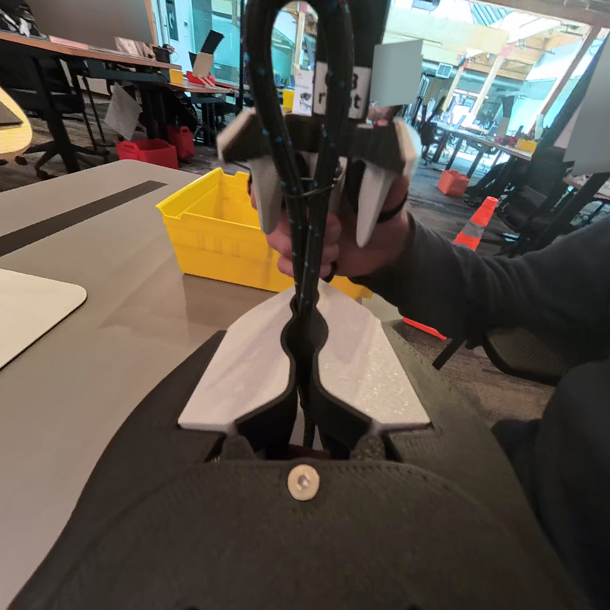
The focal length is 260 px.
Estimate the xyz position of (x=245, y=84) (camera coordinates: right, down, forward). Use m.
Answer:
(-0.831, -3.053, 3.551)

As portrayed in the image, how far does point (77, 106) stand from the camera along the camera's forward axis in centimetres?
204.5

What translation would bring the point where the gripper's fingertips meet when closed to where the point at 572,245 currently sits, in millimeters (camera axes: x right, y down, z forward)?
(283, -53, 129)

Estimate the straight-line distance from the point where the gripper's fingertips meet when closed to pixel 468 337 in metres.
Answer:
0.268

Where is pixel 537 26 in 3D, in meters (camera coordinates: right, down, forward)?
(4.040, -4.836, 4.449)

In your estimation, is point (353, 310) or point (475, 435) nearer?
point (475, 435)

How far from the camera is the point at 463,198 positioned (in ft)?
12.958

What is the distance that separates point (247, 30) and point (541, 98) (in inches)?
288.92

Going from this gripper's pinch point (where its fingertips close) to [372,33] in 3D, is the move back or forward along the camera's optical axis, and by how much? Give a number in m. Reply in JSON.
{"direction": "forward", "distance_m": 0.019}

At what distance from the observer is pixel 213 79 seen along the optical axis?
3218 millimetres

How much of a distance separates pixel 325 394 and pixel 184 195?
1.282 feet

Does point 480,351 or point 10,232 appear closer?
point 10,232

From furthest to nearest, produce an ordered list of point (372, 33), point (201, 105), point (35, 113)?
point (201, 105), point (35, 113), point (372, 33)

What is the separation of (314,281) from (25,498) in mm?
256

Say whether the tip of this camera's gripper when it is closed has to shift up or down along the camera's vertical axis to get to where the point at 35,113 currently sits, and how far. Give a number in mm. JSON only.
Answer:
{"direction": "up", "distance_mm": 1410}

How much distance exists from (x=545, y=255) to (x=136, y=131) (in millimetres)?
4550

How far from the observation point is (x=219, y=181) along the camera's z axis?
1.547 feet

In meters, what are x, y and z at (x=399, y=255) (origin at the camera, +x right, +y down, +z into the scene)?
(0.087, -0.045, 0.236)

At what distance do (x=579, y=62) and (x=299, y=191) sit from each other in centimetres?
754.9

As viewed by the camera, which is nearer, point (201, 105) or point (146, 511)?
point (146, 511)

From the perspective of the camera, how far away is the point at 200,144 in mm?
3761

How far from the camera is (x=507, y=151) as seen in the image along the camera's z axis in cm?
296.8

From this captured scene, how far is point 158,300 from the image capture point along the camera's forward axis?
339 millimetres

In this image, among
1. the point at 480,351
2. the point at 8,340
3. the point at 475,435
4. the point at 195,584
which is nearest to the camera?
the point at 195,584

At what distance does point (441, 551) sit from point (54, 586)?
0.061 metres

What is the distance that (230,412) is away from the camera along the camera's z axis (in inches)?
2.58

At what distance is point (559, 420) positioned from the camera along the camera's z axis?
222mm
